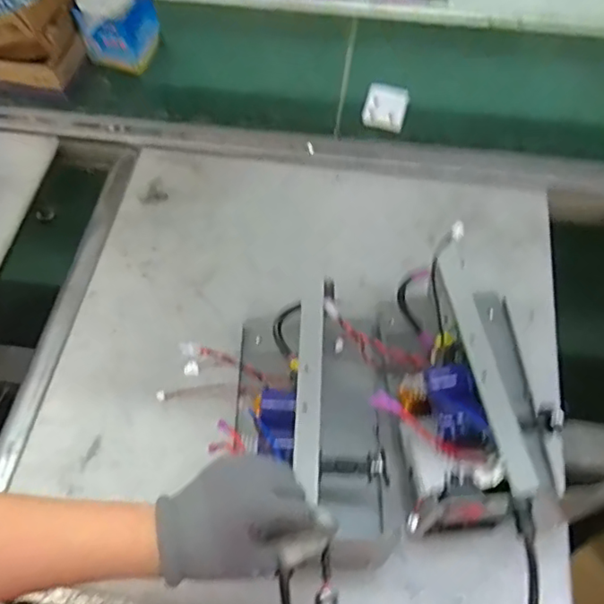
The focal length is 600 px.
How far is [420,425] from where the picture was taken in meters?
0.62

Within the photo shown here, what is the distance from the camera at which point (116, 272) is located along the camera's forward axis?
781 millimetres

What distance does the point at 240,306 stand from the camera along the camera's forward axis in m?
0.76

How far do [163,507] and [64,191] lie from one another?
1.45 metres

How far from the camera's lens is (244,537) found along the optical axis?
408mm

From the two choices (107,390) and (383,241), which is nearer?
(107,390)

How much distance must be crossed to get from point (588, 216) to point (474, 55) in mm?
347

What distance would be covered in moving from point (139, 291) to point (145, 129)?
0.941 ft

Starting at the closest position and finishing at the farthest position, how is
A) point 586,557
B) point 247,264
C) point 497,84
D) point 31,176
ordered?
point 247,264, point 31,176, point 497,84, point 586,557

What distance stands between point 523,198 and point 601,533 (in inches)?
31.88

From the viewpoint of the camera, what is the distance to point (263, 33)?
1.06 m

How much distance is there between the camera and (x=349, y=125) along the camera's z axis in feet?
2.94

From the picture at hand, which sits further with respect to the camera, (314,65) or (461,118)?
(314,65)

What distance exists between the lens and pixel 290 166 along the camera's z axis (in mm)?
849

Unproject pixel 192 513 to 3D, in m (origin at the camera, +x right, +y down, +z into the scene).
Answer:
(-0.077, 0.149, 0.423)

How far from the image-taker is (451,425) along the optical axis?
0.54 meters

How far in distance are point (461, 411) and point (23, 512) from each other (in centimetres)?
36.1

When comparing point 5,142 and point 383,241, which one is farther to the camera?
point 5,142

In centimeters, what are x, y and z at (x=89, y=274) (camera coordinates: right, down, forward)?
(-28.3, -3.6, 79.7)

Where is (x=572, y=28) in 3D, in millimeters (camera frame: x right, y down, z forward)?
(450, -456, 999)

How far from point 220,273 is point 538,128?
510 millimetres

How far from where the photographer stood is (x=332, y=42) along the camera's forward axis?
40.01 inches

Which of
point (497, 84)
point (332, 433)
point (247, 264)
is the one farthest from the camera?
point (497, 84)
